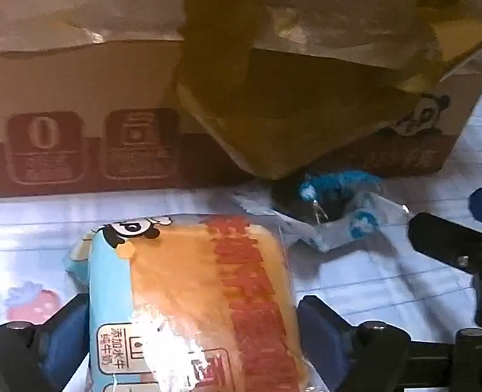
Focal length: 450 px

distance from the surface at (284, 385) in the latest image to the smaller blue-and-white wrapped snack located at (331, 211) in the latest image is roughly 11.7 cm
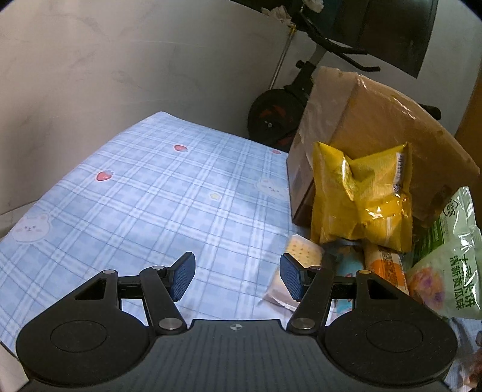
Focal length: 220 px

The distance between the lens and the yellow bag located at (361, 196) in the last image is 21.0 cm.
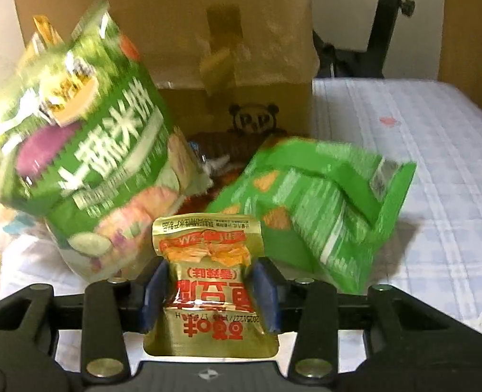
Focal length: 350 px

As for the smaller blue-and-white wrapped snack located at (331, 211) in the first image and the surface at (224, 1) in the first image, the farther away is the smaller blue-and-white wrapped snack located at (331, 211) in the first image.
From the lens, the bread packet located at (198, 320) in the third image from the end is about 11.5 cm away.
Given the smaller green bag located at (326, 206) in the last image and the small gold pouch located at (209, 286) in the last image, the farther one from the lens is the smaller green bag.
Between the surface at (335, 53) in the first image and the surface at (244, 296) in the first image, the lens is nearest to the surface at (244, 296) in the first image.
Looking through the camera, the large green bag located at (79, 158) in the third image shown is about 17.8 cm away.
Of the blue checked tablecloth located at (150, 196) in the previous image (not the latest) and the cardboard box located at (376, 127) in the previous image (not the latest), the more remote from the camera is the blue checked tablecloth.
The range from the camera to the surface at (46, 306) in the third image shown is 7.6 cm.
